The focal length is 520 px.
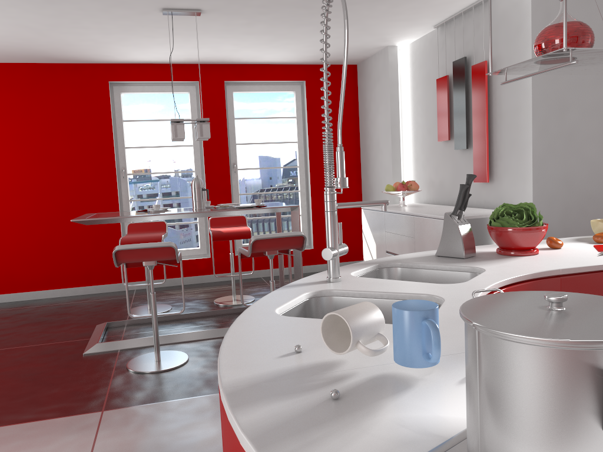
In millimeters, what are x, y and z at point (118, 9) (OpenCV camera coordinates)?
(-1437, -1695, 4091)

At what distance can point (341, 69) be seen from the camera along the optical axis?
656 centimetres

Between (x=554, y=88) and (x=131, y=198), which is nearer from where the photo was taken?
(x=554, y=88)

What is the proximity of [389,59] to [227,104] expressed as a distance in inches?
79.2

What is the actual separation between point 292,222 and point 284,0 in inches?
68.6

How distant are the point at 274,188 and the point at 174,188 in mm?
1229

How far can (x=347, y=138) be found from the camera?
21.8 feet

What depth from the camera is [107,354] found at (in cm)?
383

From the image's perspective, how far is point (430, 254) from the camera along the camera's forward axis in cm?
218

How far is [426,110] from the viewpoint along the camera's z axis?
17.7 feet

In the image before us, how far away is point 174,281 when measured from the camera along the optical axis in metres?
6.23

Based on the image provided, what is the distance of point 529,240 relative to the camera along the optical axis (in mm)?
2005

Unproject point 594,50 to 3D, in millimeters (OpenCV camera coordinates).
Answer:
(1036, -622, 1847)

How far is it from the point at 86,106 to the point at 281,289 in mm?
5051

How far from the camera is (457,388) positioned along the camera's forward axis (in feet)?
2.76

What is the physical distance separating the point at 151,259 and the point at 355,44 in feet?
11.3

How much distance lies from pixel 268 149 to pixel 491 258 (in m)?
4.78

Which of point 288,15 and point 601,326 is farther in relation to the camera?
point 288,15

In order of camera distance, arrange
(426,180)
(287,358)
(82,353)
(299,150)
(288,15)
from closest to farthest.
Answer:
1. (287,358)
2. (82,353)
3. (288,15)
4. (426,180)
5. (299,150)

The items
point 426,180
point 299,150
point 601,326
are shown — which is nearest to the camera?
point 601,326

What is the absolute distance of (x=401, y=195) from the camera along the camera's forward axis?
5139 millimetres

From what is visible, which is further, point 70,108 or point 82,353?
point 70,108

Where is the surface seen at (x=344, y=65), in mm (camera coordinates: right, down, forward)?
(122, -457, 1489)
